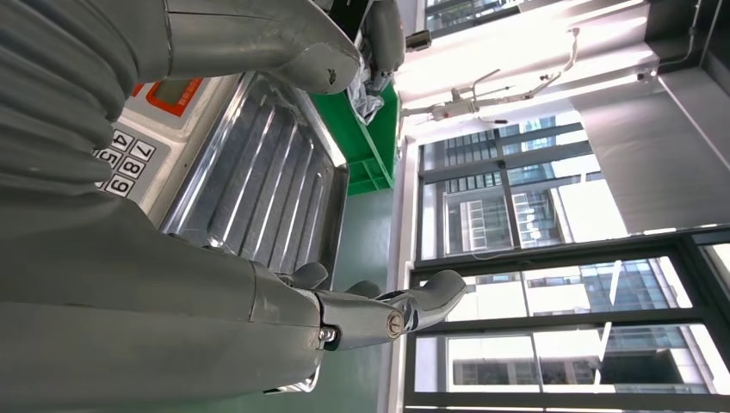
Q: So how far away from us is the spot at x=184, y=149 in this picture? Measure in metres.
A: 0.301 metres, roughly.
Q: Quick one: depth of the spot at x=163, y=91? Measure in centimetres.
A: Somewhere near 30.6 centimetres.
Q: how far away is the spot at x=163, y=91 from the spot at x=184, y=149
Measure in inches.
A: It comes to 2.1 inches.
